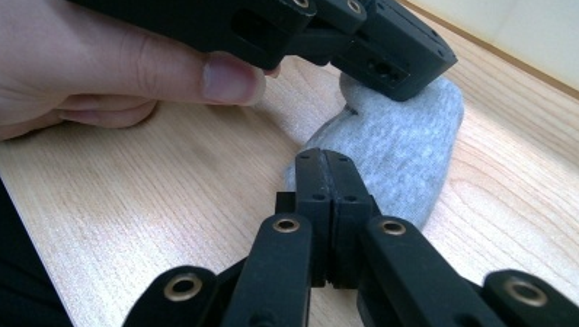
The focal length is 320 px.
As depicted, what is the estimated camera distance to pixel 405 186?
0.306 feet

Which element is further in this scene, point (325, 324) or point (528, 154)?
point (528, 154)

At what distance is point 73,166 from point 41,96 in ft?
0.16

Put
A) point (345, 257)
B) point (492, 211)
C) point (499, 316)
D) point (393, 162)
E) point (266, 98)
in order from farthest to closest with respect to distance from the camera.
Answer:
point (266, 98)
point (492, 211)
point (393, 162)
point (345, 257)
point (499, 316)

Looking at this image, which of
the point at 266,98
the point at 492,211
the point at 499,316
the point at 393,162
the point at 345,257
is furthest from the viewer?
the point at 266,98

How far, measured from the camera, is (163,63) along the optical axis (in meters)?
0.09

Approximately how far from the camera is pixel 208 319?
5.3cm

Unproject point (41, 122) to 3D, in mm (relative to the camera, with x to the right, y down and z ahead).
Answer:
(-104, -17, 133)

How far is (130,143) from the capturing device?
141 mm

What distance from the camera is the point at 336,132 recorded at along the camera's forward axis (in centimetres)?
10.6

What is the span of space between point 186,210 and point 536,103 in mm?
168

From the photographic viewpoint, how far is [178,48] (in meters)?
0.08

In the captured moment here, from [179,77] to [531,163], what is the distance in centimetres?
14.3

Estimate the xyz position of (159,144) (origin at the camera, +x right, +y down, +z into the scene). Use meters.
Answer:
(-0.057, -0.008, 0.141)

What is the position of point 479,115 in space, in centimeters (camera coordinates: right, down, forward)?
(8.9, -2.3, 14.7)

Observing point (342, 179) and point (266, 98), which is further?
point (266, 98)

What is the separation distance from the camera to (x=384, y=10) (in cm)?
9.5

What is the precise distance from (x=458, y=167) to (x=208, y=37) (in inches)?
4.39

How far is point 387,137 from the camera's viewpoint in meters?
0.11

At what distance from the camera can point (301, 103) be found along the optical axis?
15.2cm

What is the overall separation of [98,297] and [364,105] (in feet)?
0.38

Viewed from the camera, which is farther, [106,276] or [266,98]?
[266,98]

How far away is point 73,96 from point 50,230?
0.05m
